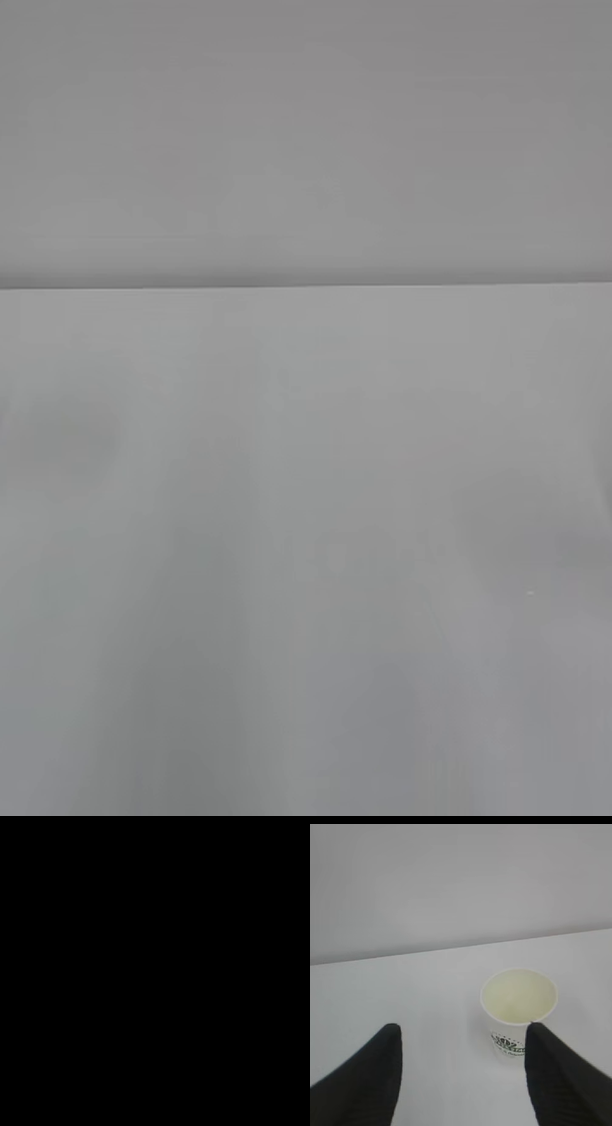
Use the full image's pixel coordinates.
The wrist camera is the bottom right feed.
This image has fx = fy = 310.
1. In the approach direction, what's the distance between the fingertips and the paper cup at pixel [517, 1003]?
283 mm
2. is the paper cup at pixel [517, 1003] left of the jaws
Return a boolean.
False
